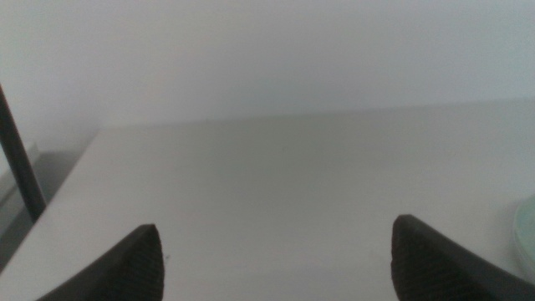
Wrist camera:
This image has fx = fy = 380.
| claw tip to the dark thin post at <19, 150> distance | 398 mm |
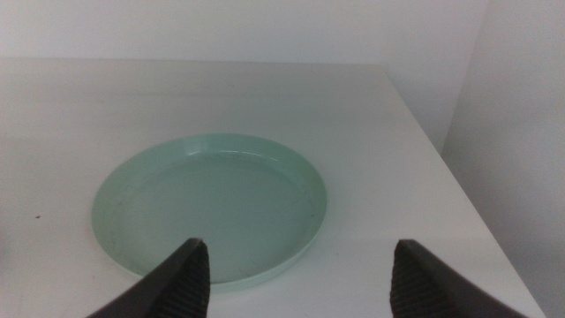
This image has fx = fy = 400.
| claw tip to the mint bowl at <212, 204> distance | 232 mm |
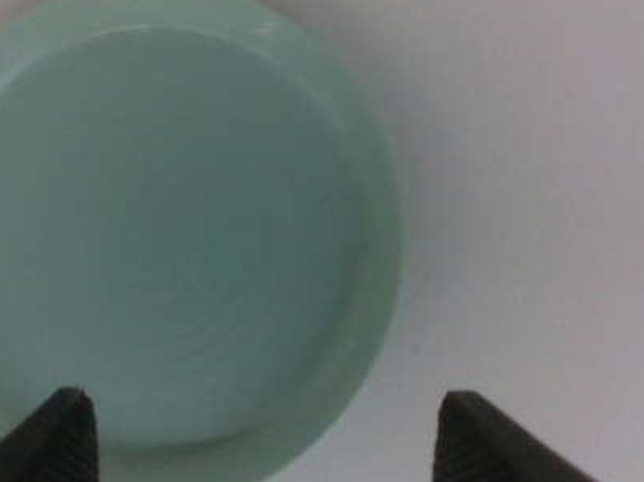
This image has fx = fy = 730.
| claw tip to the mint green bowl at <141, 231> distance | 166 mm |
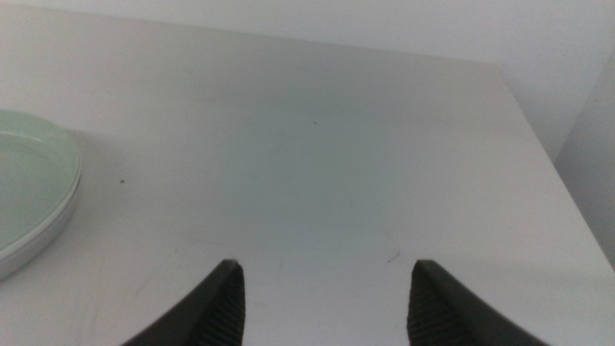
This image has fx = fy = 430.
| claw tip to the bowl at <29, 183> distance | 284 mm |
